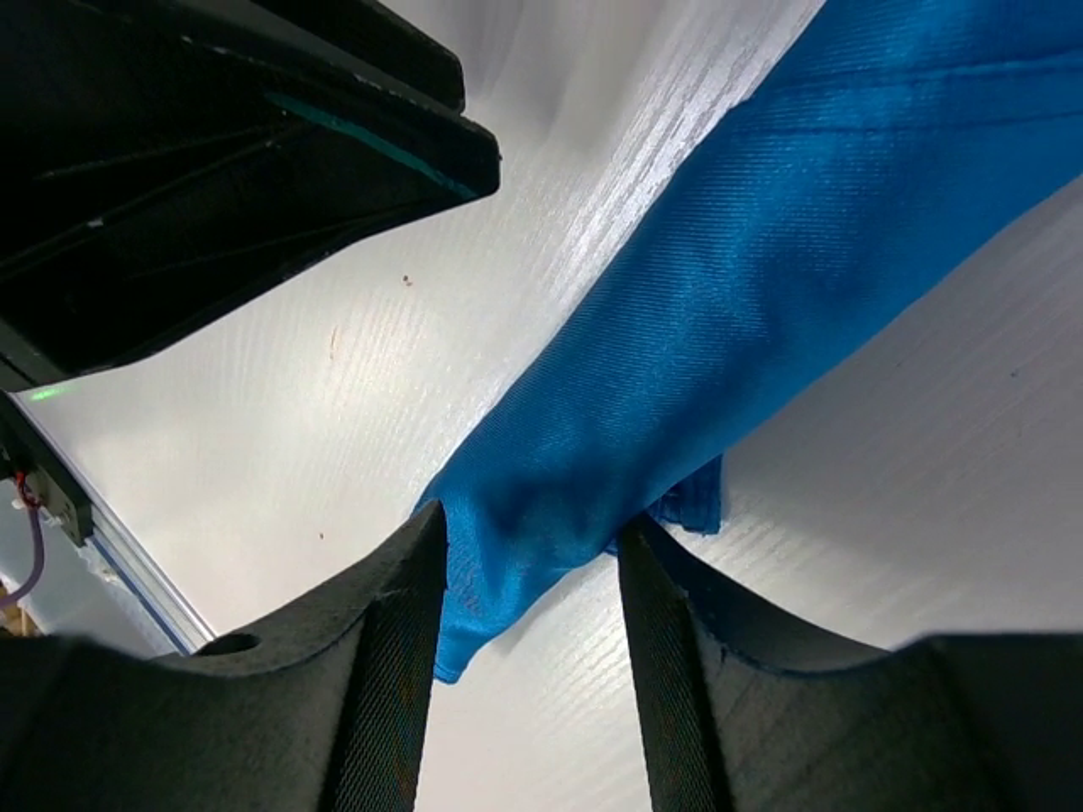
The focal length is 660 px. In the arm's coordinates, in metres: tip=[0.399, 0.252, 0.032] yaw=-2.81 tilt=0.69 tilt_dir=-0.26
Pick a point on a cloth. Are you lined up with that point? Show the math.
Cloth: pixel (911, 126)
Where the gripper would land if lowered straight down: (529, 499)
Error right in the image ≈ 0.059 m
Error up in the image ≈ 0.081 m
Image right, in the arm's axes = (cos(yaw), sin(yaw)) = (cos(-2.81), sin(-2.81)) = (-0.946, -0.326)
Image up, in the arm's axes = (-sin(yaw), cos(yaw)) = (0.326, -0.946)
Move = error right × image right + error up × image up = 0.059 × (-0.946, -0.326) + 0.081 × (0.326, -0.946) = (-0.029, -0.096) m
Goal = tip + move = (0.399, 0.252) + (-0.029, -0.096) = (0.370, 0.156) m
Length of the move = √((-0.029)² + (-0.096)²) = 0.100 m
Lined up (within 0.02 m)? 0.100 ≥ 0.02, so no
